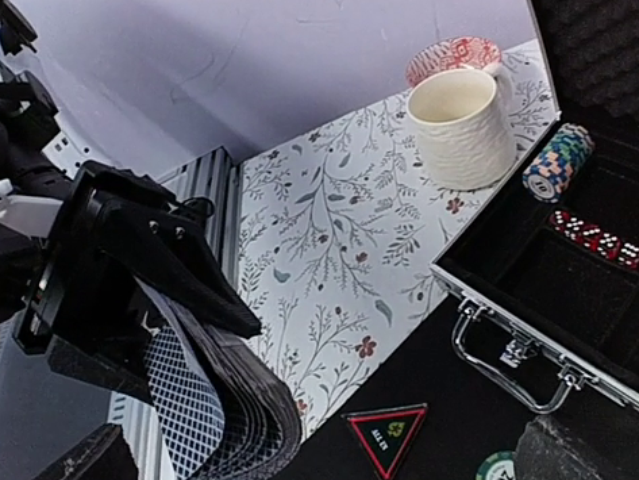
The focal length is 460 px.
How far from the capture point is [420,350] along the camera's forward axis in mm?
358

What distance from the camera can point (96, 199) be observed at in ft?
0.587

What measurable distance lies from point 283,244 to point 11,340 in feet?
1.796

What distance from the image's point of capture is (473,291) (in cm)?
33.5

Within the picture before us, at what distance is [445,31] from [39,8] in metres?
0.592

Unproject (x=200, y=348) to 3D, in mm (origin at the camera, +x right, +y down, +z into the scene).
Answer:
(-41, 38, 155)

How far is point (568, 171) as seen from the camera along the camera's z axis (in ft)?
1.166

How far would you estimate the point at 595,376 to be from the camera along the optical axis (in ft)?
0.828

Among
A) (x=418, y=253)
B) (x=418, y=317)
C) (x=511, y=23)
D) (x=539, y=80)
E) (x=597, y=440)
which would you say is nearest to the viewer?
(x=597, y=440)

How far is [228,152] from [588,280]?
1.869 feet

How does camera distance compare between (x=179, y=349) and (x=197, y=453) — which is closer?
(x=197, y=453)

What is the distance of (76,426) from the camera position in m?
0.471

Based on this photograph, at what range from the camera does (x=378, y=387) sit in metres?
0.354

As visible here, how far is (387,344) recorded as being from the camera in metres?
0.378

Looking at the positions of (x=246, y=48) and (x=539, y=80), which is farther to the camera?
(x=246, y=48)

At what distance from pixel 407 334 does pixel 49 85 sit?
634mm

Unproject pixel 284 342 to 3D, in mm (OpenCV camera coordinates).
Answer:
(-33, 97, 427)

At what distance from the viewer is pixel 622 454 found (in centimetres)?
23.5

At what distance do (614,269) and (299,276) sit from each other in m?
0.298

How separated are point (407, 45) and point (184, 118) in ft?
1.164

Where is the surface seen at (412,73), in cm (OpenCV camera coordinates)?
(11.2, -19.8, 52.0)

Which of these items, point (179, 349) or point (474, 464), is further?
point (474, 464)

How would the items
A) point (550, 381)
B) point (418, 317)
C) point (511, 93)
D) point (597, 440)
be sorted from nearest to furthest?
point (597, 440), point (550, 381), point (418, 317), point (511, 93)
